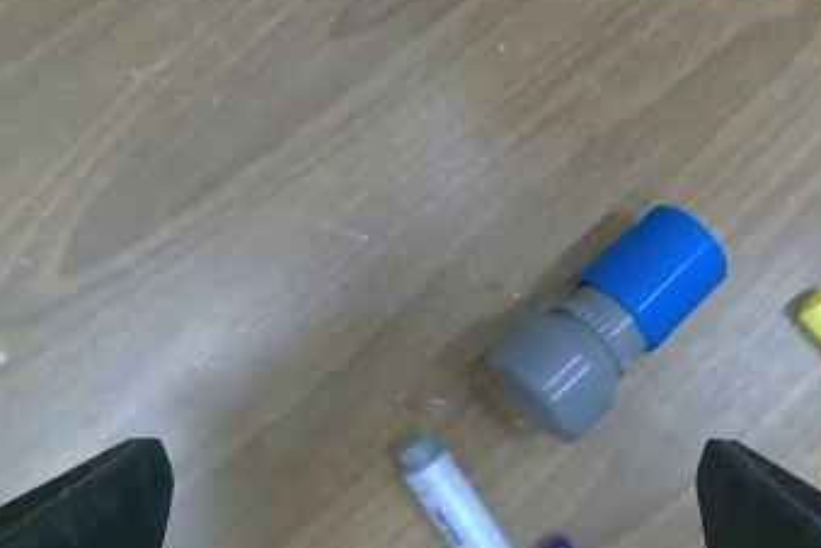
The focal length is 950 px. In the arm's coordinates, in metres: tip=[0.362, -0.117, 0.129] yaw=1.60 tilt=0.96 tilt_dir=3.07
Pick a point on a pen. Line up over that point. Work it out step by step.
Pen: pixel (434, 478)
Going straight down, the gripper lands at: (390, 444)
Error right in the picture ≈ 0.011 m
Error up in the picture ≈ -0.008 m
Picture right, in the arm's axes = (cos(yaw), sin(yaw)) = (cos(1.60), sin(1.60)) = (-0.029, 1.000)
Picture up, in the arm's axes = (-sin(yaw), cos(yaw)) = (-1.000, -0.029)
Move = error right * picture right + error up * picture up = 0.011 * (-0.029, 1.000) + (-0.008) * (-1.000, -0.029) = (0.008, 0.011) m
New position = tip + move = (0.362, -0.117) + (0.008, 0.011) = (0.370, -0.106) m
Length of the move = sqrt(0.008^2 + 0.011^2) = 0.014 m
Lined up before the move (within 0.02 m)? 0.014 < 0.02, so yes
